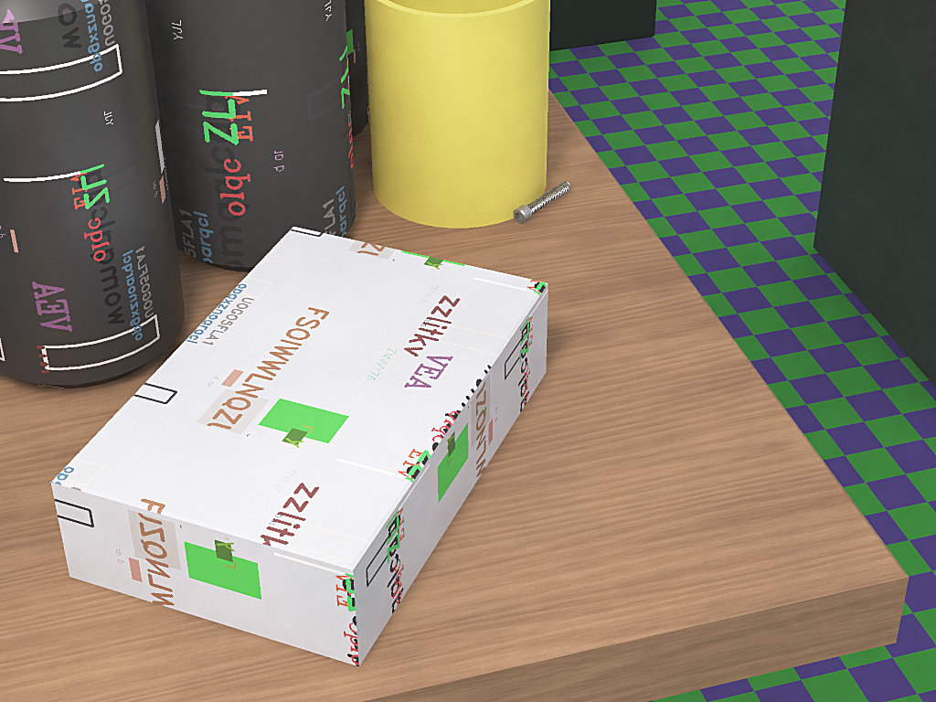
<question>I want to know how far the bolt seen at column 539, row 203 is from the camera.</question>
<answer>62.4 cm</answer>
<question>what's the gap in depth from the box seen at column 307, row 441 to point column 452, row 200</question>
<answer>15.1 cm</answer>
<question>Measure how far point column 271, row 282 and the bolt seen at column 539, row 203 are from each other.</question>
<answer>13.7 cm</answer>
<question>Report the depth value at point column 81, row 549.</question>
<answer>46.0 cm</answer>
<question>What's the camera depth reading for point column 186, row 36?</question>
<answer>53.8 cm</answer>
